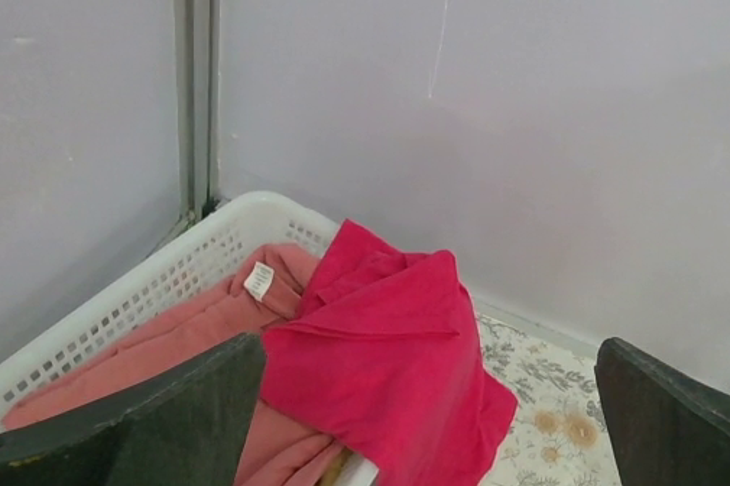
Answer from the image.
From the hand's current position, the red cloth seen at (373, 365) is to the left.
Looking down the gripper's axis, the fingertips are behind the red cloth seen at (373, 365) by 17.5 cm.
